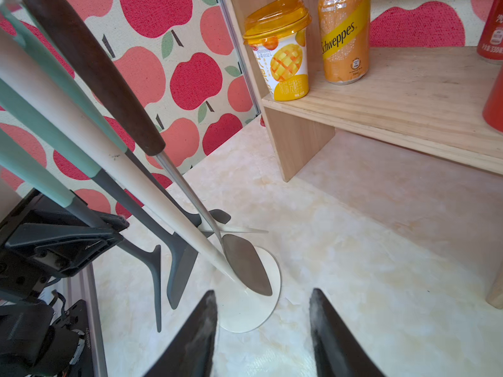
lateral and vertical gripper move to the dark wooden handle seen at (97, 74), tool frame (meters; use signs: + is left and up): 0.106, 0.085
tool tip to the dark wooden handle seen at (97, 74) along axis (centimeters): 8.6
